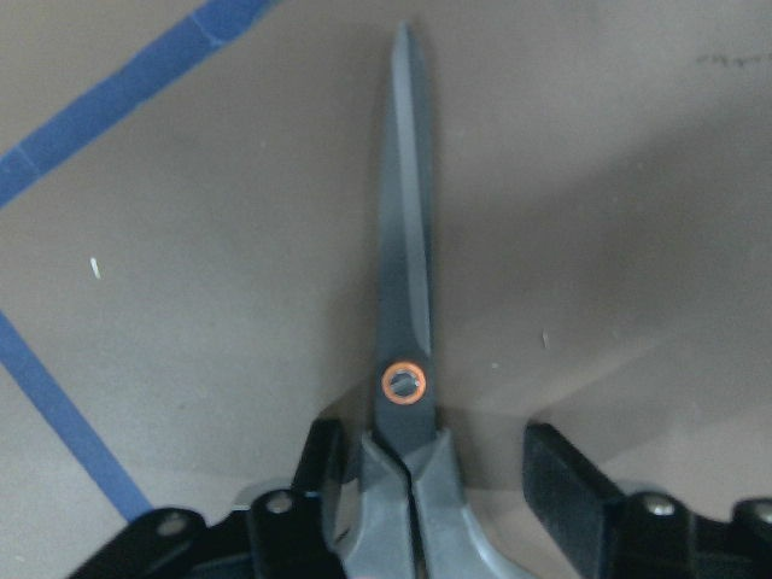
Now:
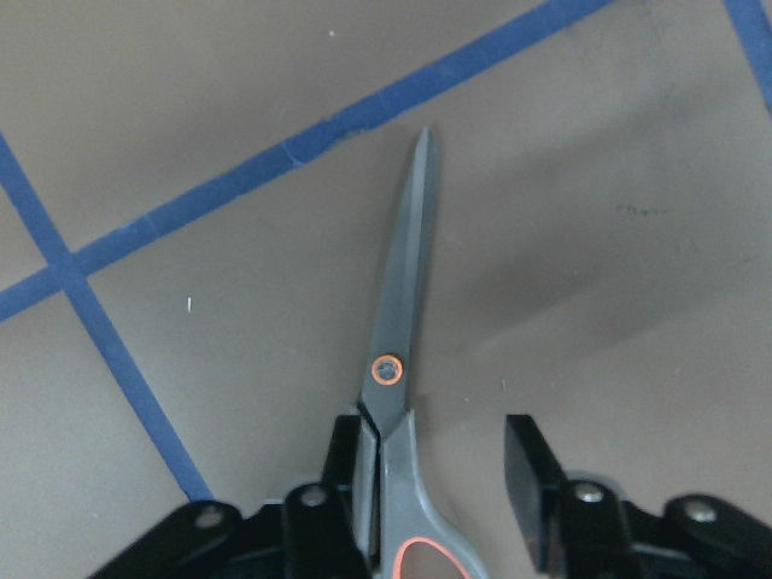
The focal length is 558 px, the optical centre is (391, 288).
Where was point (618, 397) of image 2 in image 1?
[716, 344]
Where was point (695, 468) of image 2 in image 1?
out of view
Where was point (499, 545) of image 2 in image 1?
[558, 560]
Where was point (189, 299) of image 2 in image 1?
[94, 261]
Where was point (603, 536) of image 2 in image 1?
on the gripper
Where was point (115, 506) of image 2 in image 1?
[42, 544]
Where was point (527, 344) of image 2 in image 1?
[579, 279]
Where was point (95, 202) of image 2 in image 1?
out of view
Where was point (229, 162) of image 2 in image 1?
[121, 53]
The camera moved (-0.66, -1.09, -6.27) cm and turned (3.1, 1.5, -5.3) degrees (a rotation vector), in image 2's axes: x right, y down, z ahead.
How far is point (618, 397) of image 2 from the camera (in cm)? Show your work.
In image 1: (716, 344)
Lens distortion: small
Corrected for the turn = (716, 344) rotated by (-3.1, -1.5, 5.3) degrees = (691, 403)
Disparity in x = 691 - 618 = 73 px
Pixels from centre = 691 - 391 = 300 px
Depth = (focal length × move right - pixels from centre × move ahead) / disparity = (558 × (-0.66) - 300 × (-6.27)) / 73 = (-368.28 - (-1881)) / 73 = 1512.72 / 73 = 20.7 cm
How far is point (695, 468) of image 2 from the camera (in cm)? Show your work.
In image 1: out of view, so can't triangulate
Estimated depth ≈ 20.6 cm
